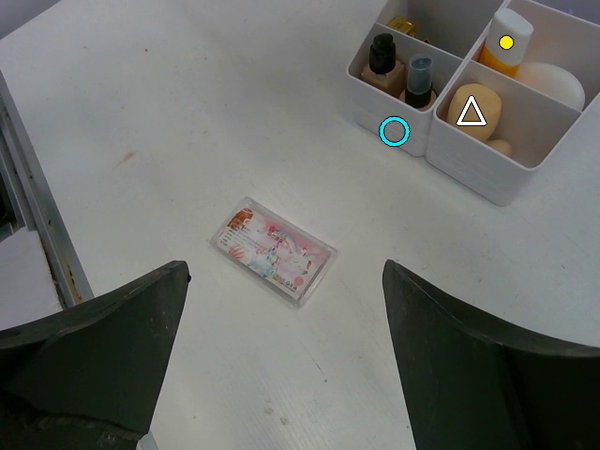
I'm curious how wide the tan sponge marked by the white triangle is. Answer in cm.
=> 4.1 centimetres
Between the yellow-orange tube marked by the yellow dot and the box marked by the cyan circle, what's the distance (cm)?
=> 11.9 centimetres
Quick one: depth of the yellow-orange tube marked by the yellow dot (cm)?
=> 27.1 centimetres
